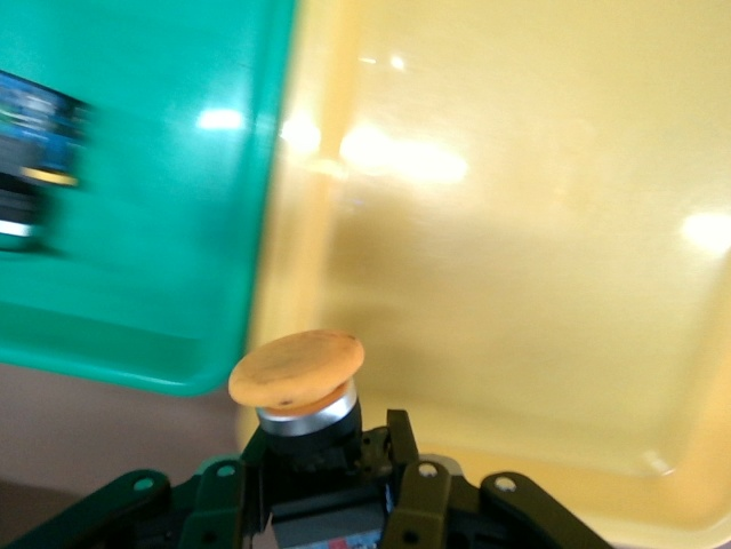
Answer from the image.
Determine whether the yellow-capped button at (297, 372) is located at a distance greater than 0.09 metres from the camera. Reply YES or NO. YES
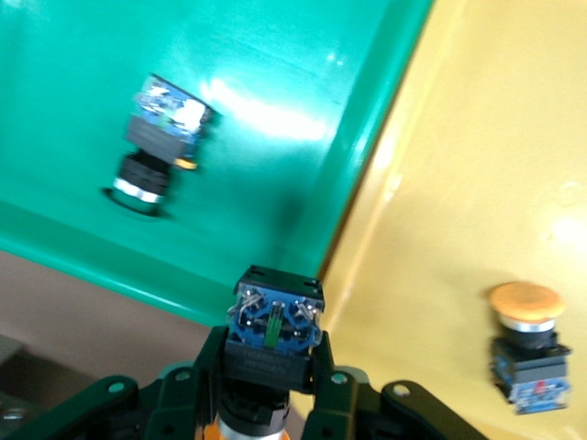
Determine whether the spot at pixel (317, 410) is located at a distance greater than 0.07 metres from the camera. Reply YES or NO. YES
